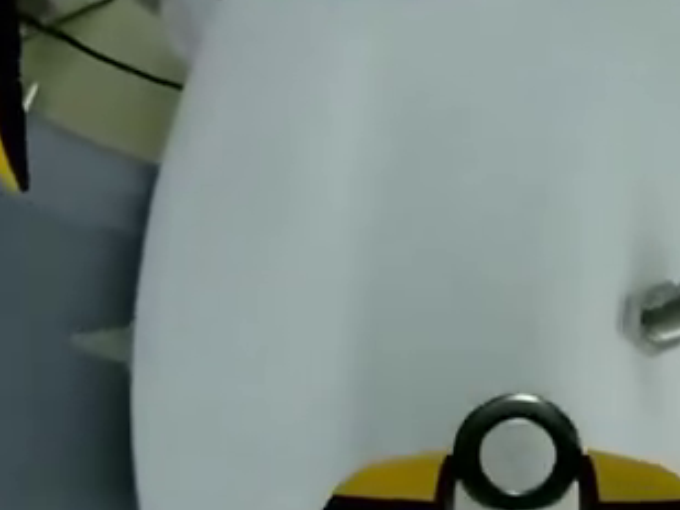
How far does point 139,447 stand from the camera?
235 mm

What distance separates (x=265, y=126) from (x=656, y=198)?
8.11 inches

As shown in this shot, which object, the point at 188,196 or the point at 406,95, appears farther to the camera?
the point at 188,196

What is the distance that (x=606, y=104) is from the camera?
0.194m

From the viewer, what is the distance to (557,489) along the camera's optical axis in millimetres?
109

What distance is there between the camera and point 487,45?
0.731ft

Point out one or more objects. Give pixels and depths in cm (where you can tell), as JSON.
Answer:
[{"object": "upright steel bolt", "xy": [678, 306], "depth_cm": 11.9}, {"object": "dark ring washer", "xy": [513, 453]}]

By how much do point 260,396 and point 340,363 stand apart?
0.145ft

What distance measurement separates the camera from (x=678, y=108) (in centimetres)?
18.1

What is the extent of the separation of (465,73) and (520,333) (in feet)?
0.440

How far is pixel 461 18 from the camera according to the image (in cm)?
23.2

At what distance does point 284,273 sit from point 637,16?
0.238 metres

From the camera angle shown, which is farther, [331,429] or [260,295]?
[260,295]

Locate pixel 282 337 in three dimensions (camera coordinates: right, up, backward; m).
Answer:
(-0.028, -0.038, -0.218)

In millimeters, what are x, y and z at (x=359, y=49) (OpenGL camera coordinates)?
(5, 115, -247)

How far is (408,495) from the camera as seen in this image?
8.2 cm

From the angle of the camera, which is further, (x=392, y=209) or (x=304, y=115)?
(x=304, y=115)

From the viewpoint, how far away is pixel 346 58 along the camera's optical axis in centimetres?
24.8
